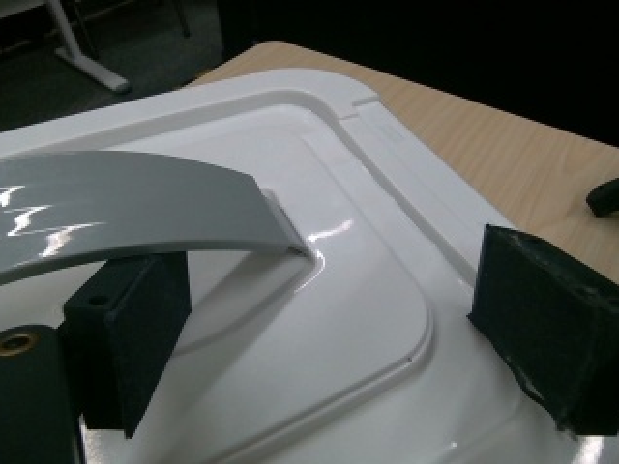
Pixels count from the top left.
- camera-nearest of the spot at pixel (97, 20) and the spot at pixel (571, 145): The spot at pixel (571, 145).
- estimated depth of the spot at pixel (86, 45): 1.94 m.
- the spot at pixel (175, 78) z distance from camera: 1.74 m.
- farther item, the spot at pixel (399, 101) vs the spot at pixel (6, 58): The spot at pixel (6, 58).
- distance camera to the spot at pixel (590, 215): 0.30 m.
